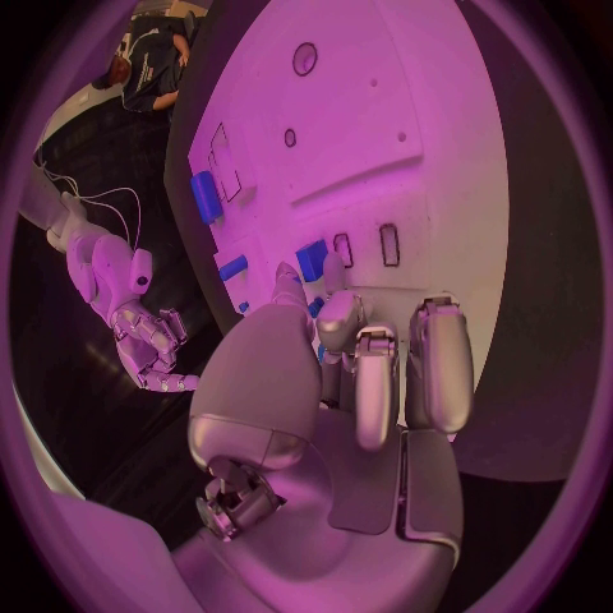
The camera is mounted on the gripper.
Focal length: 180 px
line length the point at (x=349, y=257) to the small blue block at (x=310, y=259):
0.030 meters
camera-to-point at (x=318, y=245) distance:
0.135 meters
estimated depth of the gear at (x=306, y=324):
not in this picture
